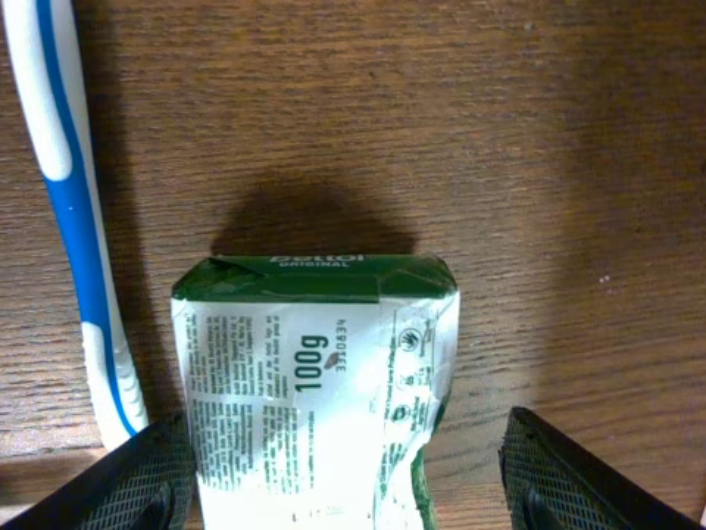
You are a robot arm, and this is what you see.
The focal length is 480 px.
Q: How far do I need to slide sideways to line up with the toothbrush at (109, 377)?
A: Left: 54 millimeters
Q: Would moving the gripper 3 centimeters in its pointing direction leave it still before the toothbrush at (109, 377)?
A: No
